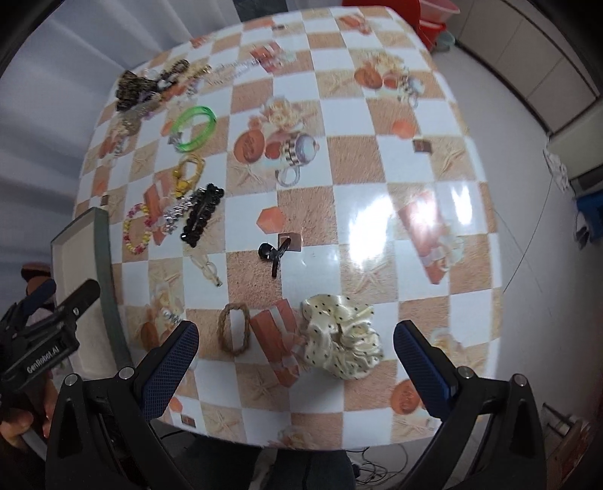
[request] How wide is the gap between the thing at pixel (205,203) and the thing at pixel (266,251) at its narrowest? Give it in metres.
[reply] ~0.074 m
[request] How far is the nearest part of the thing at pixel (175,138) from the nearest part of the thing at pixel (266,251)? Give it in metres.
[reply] ~0.176 m
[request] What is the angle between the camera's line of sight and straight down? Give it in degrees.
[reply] ~10°
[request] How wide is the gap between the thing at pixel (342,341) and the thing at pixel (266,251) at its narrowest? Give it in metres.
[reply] ~0.045 m
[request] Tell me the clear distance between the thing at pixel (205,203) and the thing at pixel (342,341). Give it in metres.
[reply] ~0.148 m
